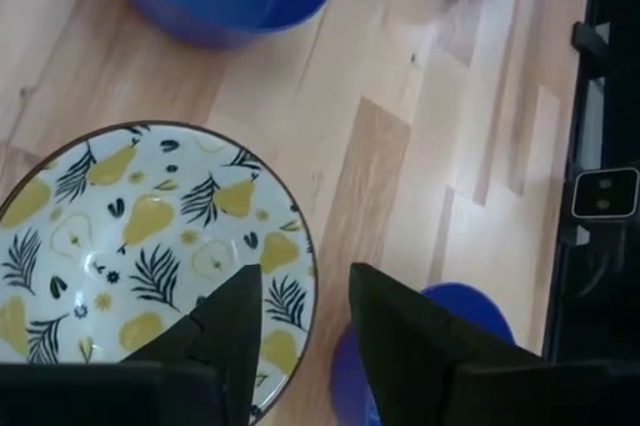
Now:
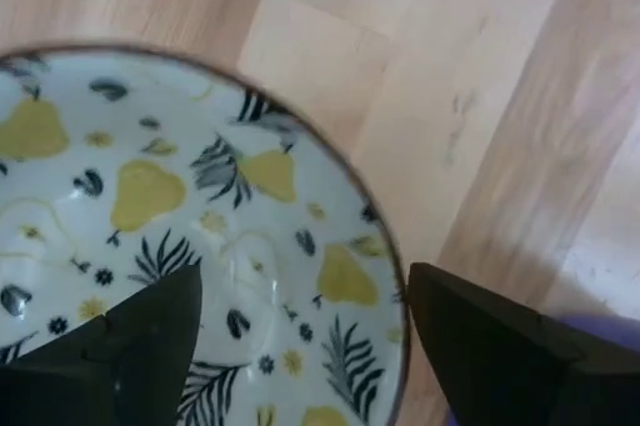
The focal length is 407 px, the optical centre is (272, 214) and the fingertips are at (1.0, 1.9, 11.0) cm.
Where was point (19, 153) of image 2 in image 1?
[95, 179]
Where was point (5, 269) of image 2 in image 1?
[56, 263]
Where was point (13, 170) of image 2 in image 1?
[85, 191]
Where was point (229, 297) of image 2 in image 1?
[197, 287]
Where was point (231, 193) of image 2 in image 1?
[204, 216]
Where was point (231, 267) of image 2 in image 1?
[199, 267]
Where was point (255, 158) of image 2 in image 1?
[228, 188]
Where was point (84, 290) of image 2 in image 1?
[99, 286]
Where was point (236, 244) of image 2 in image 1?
[203, 251]
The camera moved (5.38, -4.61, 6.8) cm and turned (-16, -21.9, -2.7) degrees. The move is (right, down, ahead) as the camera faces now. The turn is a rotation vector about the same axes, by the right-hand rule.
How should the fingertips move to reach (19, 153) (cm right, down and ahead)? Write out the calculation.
Same point in image 1: (95, 179)
Lens distortion: small
Without the rotation = (95, 179) rotated by (16, 21.9, 2.7) degrees = (260, 61)
Parallax in x = 260 - 19 = 241 px
Pixels from centre = 260 - 272 = -12 px
Depth = (focal length * move right - pixels from centre * move ahead) / parallax = (407 * 5.38 - (-12) * 6.8) / 241 = (2189.66 - (-81.6)) / 241 = 2271.26 / 241 = 9.4 cm
Right of the camera = (x - centre x) * depth / focal length = (19 - 272) * 9.4 / 407 = -5.8 cm
Down from the camera = (y - centre y) * depth / focal length = (153 - 214) * 9.4 / 407 = -1.4 cm
From the fingertips = (right, down, depth) - fingertips = (-5.8, -1.4, 9.4) - (1.0, 1.9, 11.0) = (-6.8, -3.3, -1.6) cm
Between the fingers? no
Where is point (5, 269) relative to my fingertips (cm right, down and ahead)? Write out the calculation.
Same point in image 1: (56, 263)
Lens distortion: small
Without the rotation = (56, 263) rotated by (16, 21.9, 2.7) degrees = (229, 142)
Parallax in x = 229 - 5 = 224 px
Pixels from centre = 229 - 272 = -43 px
Depth = (focal length * move right - pixels from centre * move ahead) / parallax = (407 * 5.38 - (-43) * 6.8) / 224 = (2189.66 - (-292.4)) / 224 = 2482.06 / 224 = 11.1 cm
Right of the camera = (x - centre x) * depth / focal length = (5 - 272) * 11.1 / 407 = -7.3 cm
Down from the camera = (y - centre y) * depth / focal length = (269 - 214) * 11.1 / 407 = 1.5 cm
From the fingertips = (right, down, depth) - fingertips = (-7.3, 1.5, 11.1) - (1.0, 1.9, 11.0) = (-8.3, -0.4, 0.1) cm
Between the fingers? no
